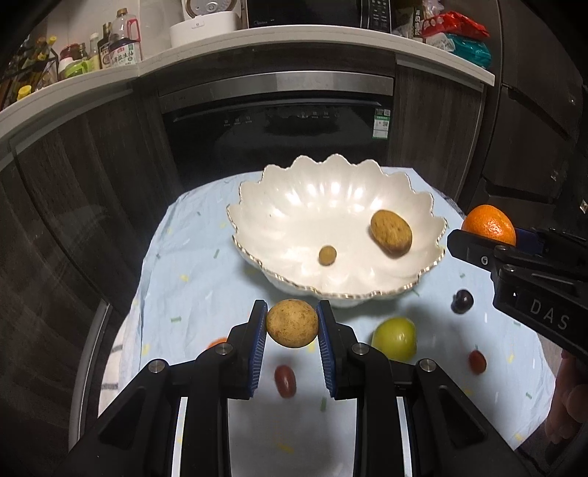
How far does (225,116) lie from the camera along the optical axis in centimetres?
45.8

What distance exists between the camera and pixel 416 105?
0.43 meters

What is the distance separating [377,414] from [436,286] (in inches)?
10.46

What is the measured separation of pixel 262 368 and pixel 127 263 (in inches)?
15.42

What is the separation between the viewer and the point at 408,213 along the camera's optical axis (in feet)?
1.01

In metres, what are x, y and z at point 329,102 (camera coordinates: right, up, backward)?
(0.090, 0.349, -0.446)

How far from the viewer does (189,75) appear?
0.37m

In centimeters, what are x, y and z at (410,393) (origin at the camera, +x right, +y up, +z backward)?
(4.1, -4.9, -5.8)

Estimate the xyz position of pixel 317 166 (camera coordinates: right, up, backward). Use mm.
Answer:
(45, 144, -369)

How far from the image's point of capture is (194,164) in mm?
548

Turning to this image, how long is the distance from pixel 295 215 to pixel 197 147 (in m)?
0.37

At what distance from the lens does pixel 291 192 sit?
1.185 feet

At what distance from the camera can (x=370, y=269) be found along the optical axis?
27.2 cm

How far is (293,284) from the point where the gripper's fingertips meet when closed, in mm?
62

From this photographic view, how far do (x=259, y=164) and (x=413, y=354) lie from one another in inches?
21.60

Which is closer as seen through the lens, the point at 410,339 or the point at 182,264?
the point at 410,339

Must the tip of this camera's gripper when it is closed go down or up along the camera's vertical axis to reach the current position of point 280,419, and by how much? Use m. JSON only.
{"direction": "down", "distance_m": 0.118}

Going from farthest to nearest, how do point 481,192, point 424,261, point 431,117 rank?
1. point 481,192
2. point 431,117
3. point 424,261

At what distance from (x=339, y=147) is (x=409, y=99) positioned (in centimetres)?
23.9

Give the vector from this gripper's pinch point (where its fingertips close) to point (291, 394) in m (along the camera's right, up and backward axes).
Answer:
(0.000, -0.096, -0.044)

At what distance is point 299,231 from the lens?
0.33 meters

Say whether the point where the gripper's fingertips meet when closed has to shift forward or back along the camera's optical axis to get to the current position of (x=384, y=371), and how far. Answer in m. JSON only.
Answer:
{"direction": "back", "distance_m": 0.070}

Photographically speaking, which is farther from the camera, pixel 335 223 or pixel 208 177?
pixel 208 177

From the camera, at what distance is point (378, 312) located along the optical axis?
236 mm

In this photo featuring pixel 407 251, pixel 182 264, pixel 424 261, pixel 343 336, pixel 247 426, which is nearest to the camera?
pixel 343 336

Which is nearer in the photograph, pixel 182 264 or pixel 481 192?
pixel 182 264

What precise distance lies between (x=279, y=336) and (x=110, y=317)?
0.42 m
